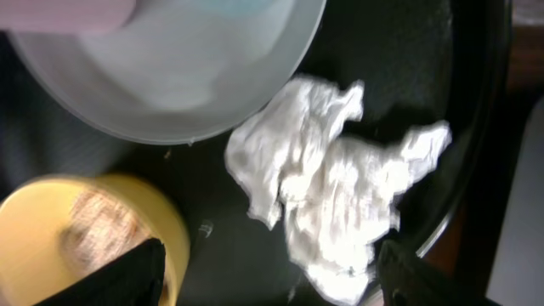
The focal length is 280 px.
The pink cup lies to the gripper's left.
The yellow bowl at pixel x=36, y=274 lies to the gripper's left.
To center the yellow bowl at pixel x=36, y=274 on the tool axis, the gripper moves 6.3 inches to the left and 3.3 inches down.
